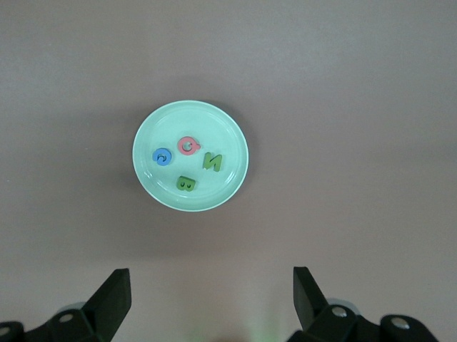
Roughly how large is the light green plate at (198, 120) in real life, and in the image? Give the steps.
Real size: about 19.7 cm
Opposite edges: (133, 156), (248, 156)
Apparent size = 248 - 133 = 115 px
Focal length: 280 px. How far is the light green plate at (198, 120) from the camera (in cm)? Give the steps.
Depth = focal length * real size / apparent size = 280 * 19.7 / 115 = 48.0 cm
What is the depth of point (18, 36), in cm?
43.5
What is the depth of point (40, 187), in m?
0.514
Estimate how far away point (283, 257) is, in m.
0.567
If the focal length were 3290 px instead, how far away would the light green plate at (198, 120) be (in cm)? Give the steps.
Depth = focal length * real size / apparent size = 3290 * 19.7 / 115 = 563.6 cm
